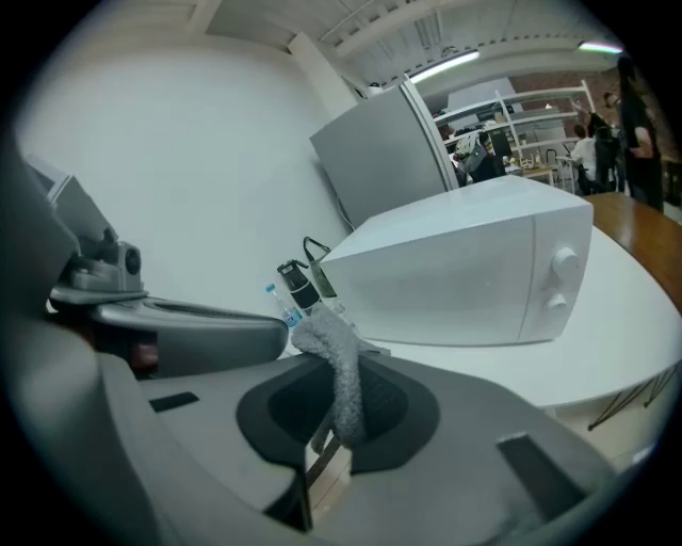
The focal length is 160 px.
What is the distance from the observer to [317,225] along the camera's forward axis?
844 mm

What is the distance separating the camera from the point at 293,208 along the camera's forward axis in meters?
0.75

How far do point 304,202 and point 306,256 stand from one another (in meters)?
0.30

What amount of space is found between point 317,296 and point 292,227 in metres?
0.36

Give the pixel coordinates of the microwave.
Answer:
(457, 271)

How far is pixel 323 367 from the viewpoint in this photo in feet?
0.27

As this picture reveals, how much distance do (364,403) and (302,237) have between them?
0.76 meters

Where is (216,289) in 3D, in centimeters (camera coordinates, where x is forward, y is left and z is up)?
(48.0, 44.1, -6.3)

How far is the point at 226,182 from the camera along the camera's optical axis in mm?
523

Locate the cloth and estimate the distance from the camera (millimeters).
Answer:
[335,367], 87 millimeters

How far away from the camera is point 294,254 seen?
2.365 feet

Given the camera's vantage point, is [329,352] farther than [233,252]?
No

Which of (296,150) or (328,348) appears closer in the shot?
(328,348)

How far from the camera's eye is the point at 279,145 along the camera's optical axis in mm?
718

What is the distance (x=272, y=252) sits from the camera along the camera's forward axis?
646 mm

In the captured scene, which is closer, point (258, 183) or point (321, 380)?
point (321, 380)

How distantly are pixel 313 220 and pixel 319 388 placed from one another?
0.84 metres

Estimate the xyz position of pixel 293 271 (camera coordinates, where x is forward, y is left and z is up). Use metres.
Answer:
(0.577, 0.179, 0.001)

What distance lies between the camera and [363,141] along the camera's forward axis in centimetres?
62.2
